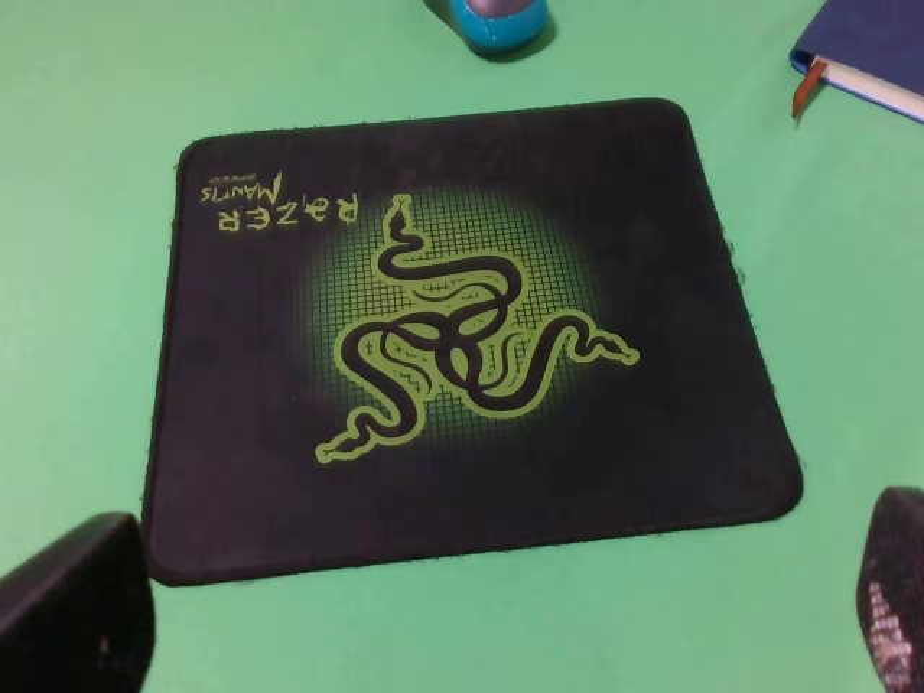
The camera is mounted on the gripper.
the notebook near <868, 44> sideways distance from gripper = 20.8 cm to the right.
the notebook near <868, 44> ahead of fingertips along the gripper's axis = 38.7 cm.
